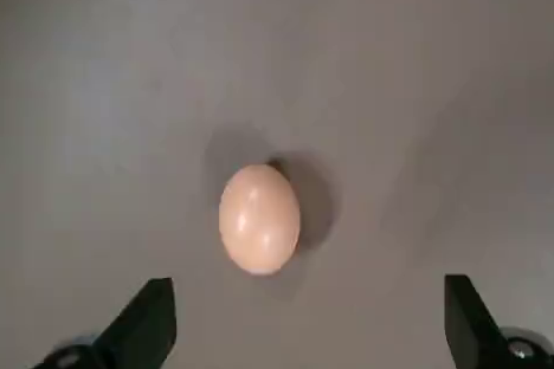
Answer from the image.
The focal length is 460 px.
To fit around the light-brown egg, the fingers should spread 40 millimeters.
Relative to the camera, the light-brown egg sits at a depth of 223 millimeters.
